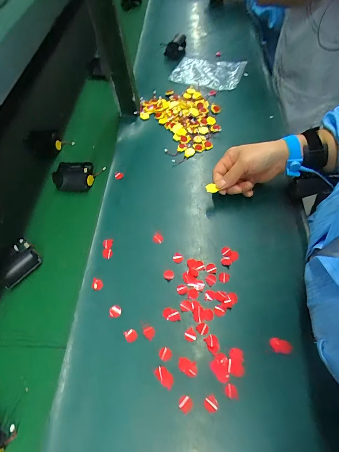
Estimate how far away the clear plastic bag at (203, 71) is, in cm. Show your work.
Edges: (172, 71), (241, 76)
Real size ~ 17.9 cm
Size in the image = sqrt((241 - 172)**2 + (76 - 71)**2) = 69 px
Focal length ~ 270 px
Depth = focal length * real size / size in the image = 270 * 17.9 / 69 = 70.0 cm
